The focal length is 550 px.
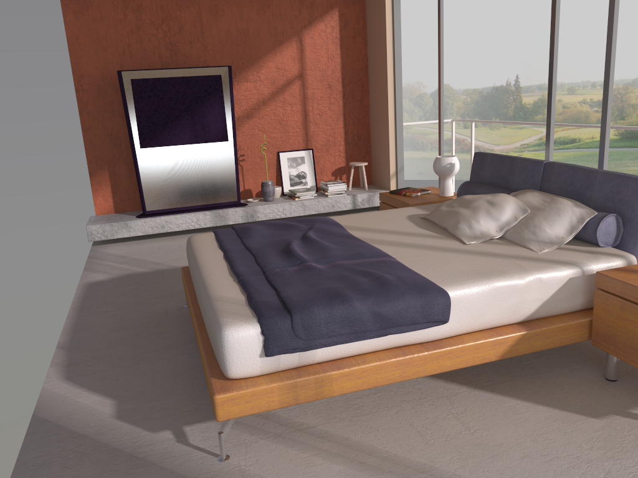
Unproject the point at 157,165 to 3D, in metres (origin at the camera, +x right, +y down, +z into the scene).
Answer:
(-1.78, -0.81, 6.10)

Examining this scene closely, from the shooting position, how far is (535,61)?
2102 cm

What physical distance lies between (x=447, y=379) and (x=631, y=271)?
1.04 m

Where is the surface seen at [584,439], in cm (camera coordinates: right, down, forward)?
(112, 85, 234)

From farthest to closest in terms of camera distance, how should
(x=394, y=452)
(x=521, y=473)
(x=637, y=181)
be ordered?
(x=637, y=181)
(x=394, y=452)
(x=521, y=473)

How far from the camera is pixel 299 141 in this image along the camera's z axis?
6.98 metres

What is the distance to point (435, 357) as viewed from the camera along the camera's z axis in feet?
8.40

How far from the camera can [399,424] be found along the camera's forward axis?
8.29 feet

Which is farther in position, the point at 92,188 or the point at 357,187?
the point at 357,187

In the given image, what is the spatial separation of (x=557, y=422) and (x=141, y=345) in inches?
96.2

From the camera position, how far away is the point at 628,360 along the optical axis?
8.44ft

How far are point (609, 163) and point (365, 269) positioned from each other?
21.3 metres

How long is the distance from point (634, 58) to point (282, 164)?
18.3 m

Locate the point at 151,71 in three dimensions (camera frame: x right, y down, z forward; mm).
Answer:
(-1793, -1800, 5923)

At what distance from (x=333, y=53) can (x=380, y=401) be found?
517cm

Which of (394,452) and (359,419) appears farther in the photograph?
(359,419)

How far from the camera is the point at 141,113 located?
5.96 meters

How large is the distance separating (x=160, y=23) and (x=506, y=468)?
5.79 m

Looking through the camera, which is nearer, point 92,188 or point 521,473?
point 521,473

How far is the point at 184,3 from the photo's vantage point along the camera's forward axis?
623 centimetres

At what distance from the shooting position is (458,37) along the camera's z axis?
71.6 ft

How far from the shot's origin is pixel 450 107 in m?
22.6

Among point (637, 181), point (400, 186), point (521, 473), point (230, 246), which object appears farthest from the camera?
point (400, 186)
